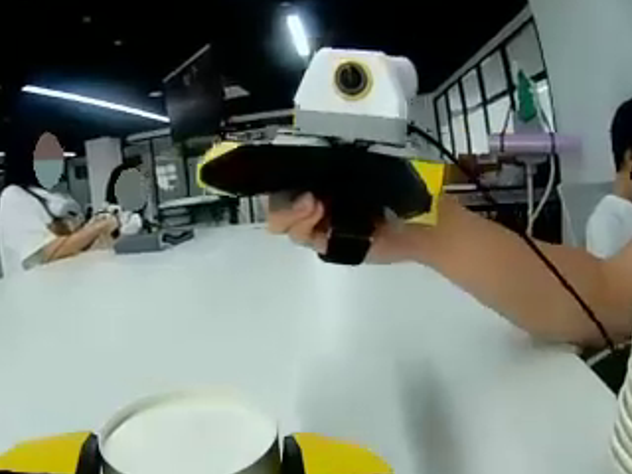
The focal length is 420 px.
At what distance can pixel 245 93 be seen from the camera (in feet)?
19.757

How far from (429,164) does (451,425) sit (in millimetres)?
214

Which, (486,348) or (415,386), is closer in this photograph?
(415,386)

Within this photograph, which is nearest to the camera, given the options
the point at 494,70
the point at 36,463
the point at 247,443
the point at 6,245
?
the point at 36,463

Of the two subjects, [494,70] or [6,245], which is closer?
[6,245]

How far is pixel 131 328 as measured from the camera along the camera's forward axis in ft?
1.751

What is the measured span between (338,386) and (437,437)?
116 millimetres

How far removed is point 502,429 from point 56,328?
59.0 centimetres

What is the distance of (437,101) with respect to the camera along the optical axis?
7.139 meters

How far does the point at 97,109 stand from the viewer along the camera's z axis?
521.9 cm

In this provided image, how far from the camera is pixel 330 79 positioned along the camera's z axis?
10.56 inches

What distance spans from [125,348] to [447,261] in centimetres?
38.0

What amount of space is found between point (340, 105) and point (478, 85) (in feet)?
21.951

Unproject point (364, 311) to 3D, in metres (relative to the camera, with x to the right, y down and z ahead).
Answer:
(0.068, 0.099, 0.566)

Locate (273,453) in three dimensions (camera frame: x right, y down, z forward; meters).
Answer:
(-0.008, 0.055, 0.096)

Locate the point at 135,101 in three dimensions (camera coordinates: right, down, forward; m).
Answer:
(-2.573, -2.041, 5.540)

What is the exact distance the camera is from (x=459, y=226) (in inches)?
13.68

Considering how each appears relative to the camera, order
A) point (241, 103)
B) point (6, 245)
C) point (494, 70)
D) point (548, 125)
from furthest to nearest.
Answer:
point (241, 103), point (494, 70), point (548, 125), point (6, 245)

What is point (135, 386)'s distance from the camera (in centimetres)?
36.4

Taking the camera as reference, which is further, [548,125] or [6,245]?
[548,125]

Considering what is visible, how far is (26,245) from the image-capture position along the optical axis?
1190 mm

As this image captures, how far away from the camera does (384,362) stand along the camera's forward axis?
408 millimetres

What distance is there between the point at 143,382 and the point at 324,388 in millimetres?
181
